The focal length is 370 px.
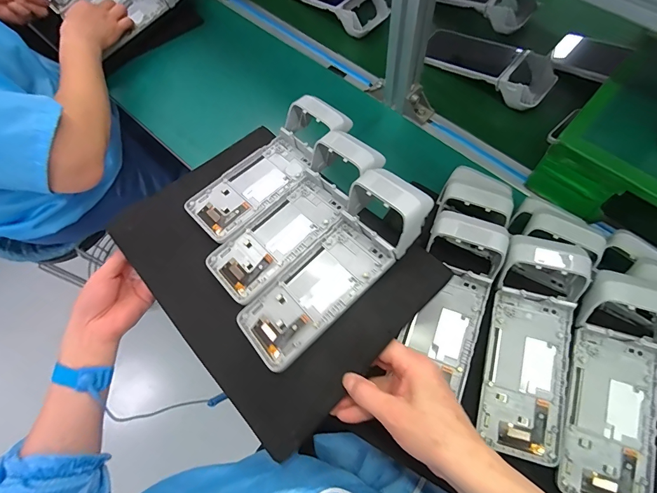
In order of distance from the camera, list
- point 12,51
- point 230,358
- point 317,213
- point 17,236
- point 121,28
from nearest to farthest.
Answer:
point 230,358 < point 317,213 < point 12,51 < point 121,28 < point 17,236

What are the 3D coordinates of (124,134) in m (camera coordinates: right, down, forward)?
(-0.438, -0.241, 0.787)

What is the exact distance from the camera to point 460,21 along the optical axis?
64.8cm

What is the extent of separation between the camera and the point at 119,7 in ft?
2.031

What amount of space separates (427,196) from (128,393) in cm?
112.8

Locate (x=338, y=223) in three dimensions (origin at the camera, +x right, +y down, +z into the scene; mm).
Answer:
(12, -26, 411)

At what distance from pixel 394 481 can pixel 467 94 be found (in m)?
0.599

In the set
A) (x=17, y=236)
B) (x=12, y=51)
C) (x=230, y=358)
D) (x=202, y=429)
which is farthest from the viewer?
(x=202, y=429)

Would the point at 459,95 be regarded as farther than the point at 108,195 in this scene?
No

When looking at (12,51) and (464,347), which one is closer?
(464,347)

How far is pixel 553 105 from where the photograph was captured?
581mm

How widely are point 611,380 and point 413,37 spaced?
454 mm

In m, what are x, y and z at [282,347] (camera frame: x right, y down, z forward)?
(-0.045, 0.099, 0.359)

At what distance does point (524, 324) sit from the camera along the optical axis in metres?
0.407

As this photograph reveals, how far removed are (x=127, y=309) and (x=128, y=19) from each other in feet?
1.648

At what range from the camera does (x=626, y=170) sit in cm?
42.5

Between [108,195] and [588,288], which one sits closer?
[588,288]

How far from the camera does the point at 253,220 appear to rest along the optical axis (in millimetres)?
439

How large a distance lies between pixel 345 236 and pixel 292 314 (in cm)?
10.2

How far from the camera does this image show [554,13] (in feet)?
1.926

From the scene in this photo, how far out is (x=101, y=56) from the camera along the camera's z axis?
615 millimetres

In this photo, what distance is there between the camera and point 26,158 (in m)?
0.491

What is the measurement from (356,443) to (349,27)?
664 mm
